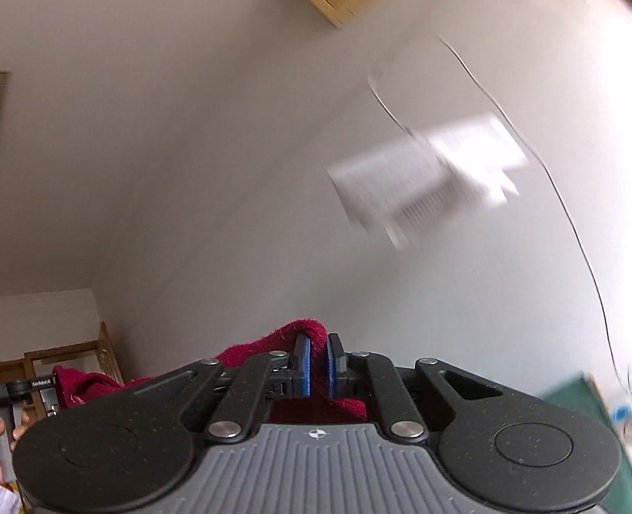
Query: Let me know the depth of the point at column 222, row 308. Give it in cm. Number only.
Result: 126.8
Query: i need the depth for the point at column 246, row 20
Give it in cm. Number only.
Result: 106.1
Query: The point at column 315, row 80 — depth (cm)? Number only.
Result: 95.3
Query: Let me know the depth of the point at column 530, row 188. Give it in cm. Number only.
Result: 62.1
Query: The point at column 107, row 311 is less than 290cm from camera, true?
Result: Yes.
